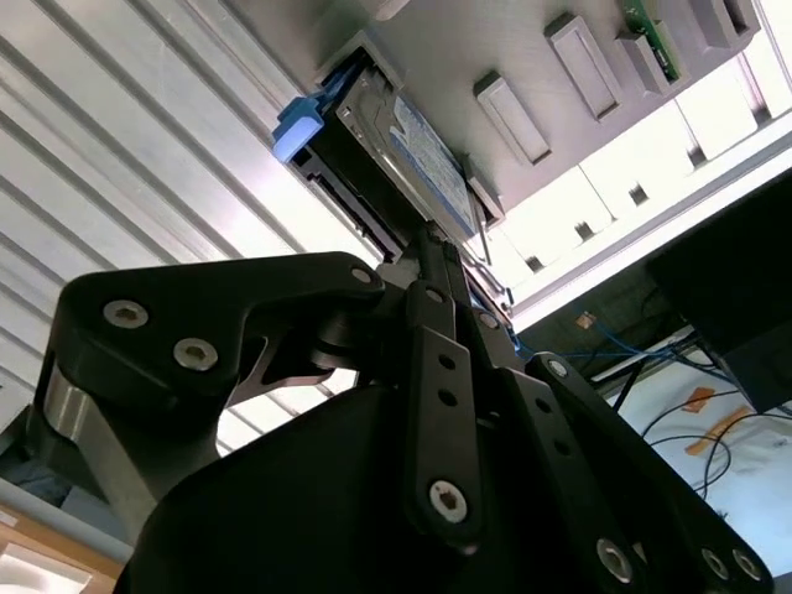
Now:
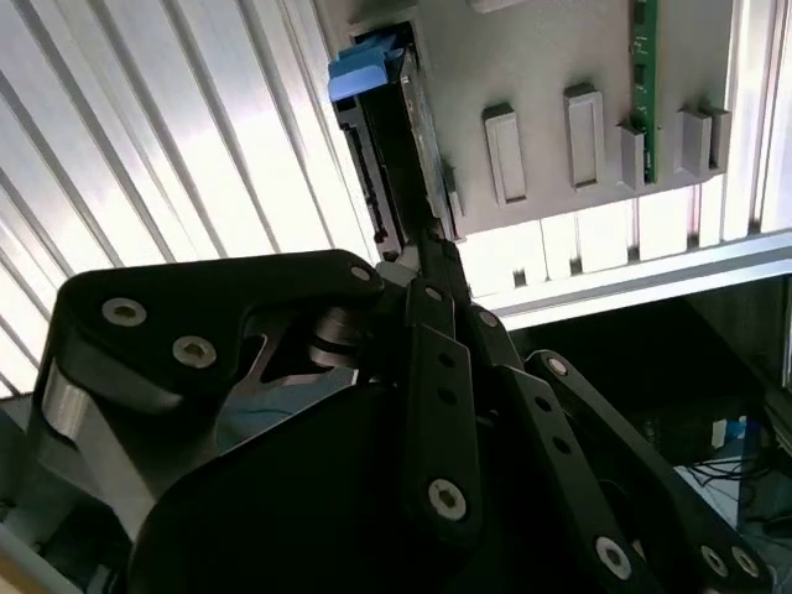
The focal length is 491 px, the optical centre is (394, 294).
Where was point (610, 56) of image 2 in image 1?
out of view
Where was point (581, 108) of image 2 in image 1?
[566, 40]
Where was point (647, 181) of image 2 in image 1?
[671, 79]
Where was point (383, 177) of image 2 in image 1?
[364, 205]
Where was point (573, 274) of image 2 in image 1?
[639, 203]
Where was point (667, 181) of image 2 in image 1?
[697, 67]
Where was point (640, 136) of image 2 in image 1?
[641, 39]
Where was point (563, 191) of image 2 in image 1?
[587, 127]
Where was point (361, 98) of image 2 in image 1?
[313, 146]
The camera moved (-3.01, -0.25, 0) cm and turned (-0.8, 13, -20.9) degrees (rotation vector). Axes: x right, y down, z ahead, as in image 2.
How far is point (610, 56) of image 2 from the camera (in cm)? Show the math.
Same point in image 1: out of view, so can't triangulate
Depth ~ 26.9 cm
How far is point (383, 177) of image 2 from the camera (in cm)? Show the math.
Same point in image 1: (364, 205)
Lens distortion: small
With the camera's turn undone = (364, 205) rotated by (0.8, -13, 20.9) degrees = (288, 169)
Disparity in x = 288 - 383 = -95 px
Pixels from centre = 288 - 394 = -106 px
Depth = (focal length * move right - pixels from centre * move ahead) / disparity = (491 * (-3.01) - (-106) * 0) / (-95) = (-1477.91 - 0) / (-95) = -1477.91 / (-95) = 15.6 cm
